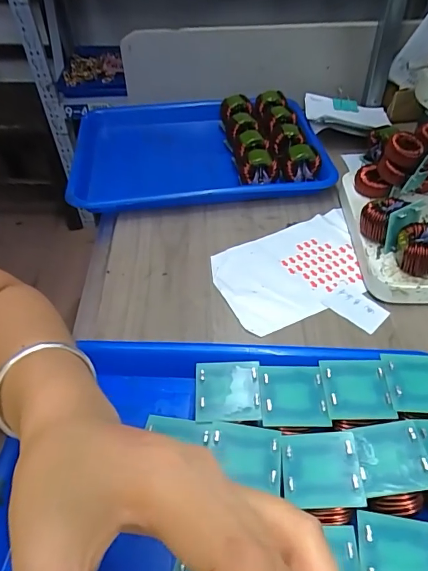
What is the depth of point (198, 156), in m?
0.565
